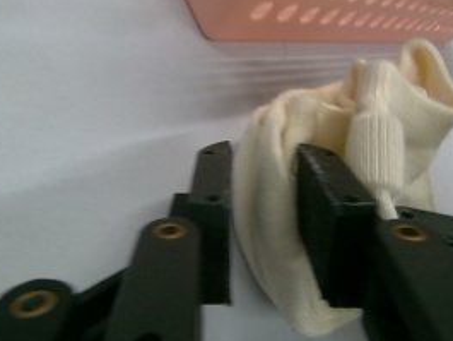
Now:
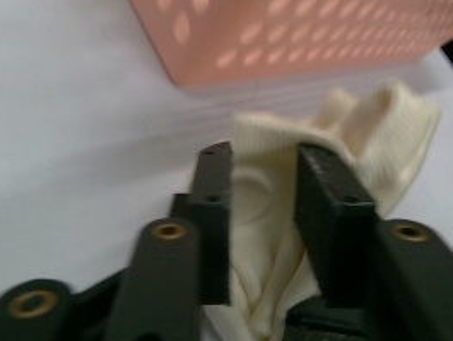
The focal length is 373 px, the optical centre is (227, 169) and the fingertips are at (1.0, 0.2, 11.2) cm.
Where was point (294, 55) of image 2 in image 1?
[325, 18]
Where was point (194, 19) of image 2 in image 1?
out of view
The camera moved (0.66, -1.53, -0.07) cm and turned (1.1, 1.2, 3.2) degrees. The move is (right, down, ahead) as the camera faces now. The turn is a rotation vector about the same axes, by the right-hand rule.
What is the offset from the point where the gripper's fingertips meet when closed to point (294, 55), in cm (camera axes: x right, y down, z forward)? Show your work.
Match in image 1: (325, 18)
Lens distortion: small
Without the rotation = (325, 18) rotated by (-1.1, -1.2, -3.2) degrees = (308, 22)
Shift in y = 22 - 55 = -33 px
Pixels from centre = 22 - 169 = -147 px
Depth = (focal length · move down - pixels from centre · move ahead) / shift = (373 · (-1.53) - (-147) · (-0.07)) / (-33) = (-570.69 - 10.29) / (-33) = -580.98 / (-33) = 17.6 cm
Right of the camera = (x - centre x) · depth / focal length = (294 - 227) · 17.6 / 373 = 3.2 cm
Down from the camera = (y - centre y) · depth / focal length = (55 - 169) · 17.6 / 373 = -5.4 cm
Offset = (right, down, depth) - fingertips = (3.2, -5.4, 17.6) - (1.0, 0.2, 11.2) = (2.2, -5.6, 6.4) cm
Between the fingers? no
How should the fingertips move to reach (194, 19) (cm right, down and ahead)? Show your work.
Match in image 1: out of view, so can't triangulate
Estimated depth ≈ 13.1 cm
Right of the camera = (x - centre x) · depth / focal length = (194 - 227) · 13.1 / 373 = -1.2 cm
Down from the camera = (y - centre y) · depth / focal length = (19 - 169) · 13.1 / 373 = -5.3 cm
Offset = (right, down, depth) - fingertips = (-1.2, -5.3, 13.1) - (1.0, 0.2, 11.2) = (-2.2, -5.5, 1.9) cm
Between the fingers? no
